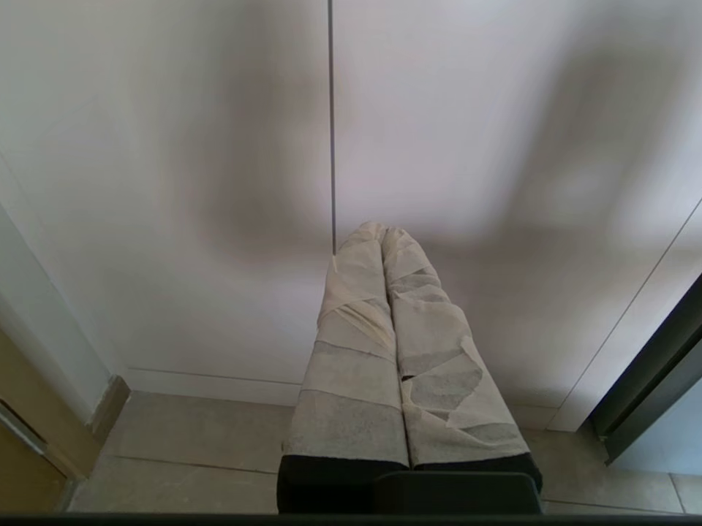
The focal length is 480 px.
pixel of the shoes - not in this picture
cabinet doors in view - YES
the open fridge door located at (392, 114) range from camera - no open fridge door in this image
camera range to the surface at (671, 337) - 32.1 inches
